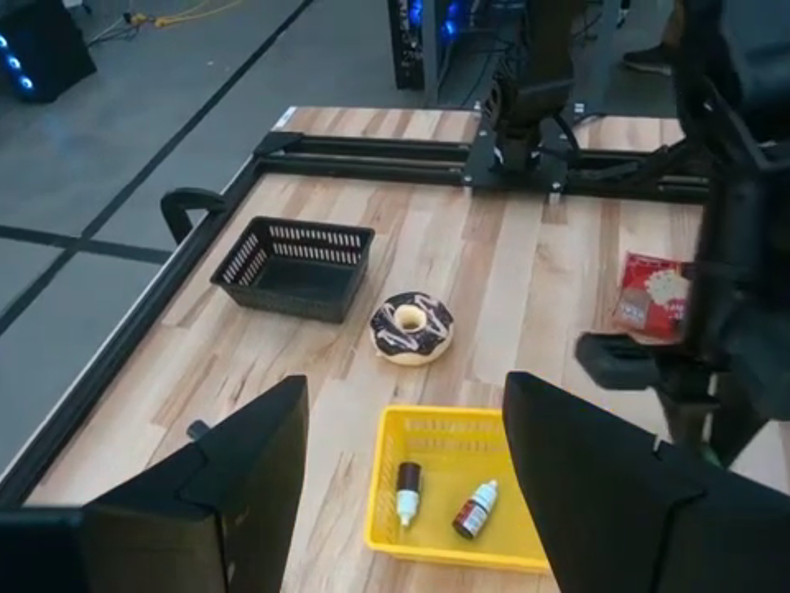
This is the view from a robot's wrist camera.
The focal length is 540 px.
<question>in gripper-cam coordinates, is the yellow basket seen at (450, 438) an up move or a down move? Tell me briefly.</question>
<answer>Down, in its own frame.</answer>
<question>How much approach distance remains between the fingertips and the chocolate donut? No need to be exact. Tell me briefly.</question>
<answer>Approximately 40 centimeters.</answer>
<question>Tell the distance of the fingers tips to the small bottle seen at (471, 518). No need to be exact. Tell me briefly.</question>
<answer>Roughly 33 centimeters.</answer>
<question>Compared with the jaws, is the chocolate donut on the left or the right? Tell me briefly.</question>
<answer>right</answer>
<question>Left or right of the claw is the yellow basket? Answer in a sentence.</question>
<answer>For the yellow basket, it's right.</answer>
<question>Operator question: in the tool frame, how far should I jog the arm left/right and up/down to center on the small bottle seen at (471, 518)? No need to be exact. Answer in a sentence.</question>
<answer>You'd move 7 centimeters to the right and 24 centimeters down.</answer>
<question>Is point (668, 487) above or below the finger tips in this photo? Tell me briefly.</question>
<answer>Point (668, 487) appears below the finger tips in the photo.</answer>
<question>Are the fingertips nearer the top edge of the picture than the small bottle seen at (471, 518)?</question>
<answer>Yes.</answer>
